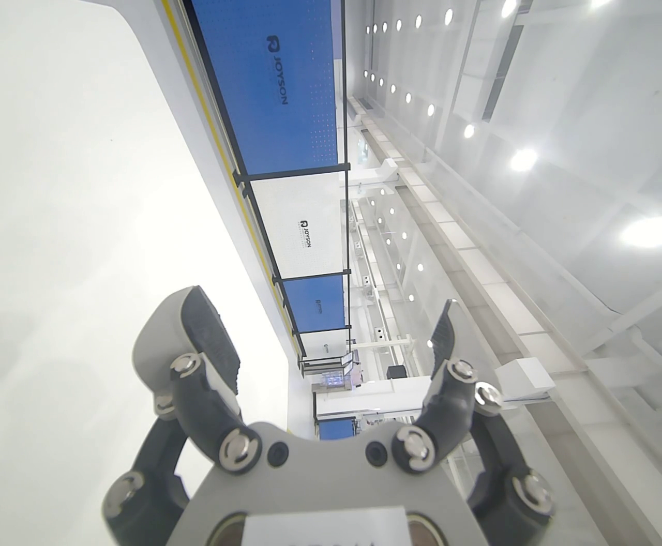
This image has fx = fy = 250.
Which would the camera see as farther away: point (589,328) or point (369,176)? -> From the camera's viewpoint, the farther of point (589,328) and point (369,176) is point (369,176).
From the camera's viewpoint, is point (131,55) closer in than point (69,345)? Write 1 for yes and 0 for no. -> 0
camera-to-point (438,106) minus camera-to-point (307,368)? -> The additional distance from the camera to point (438,106), beyond point (307,368), is 1.40 meters.
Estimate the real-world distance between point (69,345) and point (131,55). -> A string stretched from point (69,345) to point (131,55) would measure 0.34 meters.
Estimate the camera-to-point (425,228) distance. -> The distance from the camera to point (425,228) is 6.26 meters.
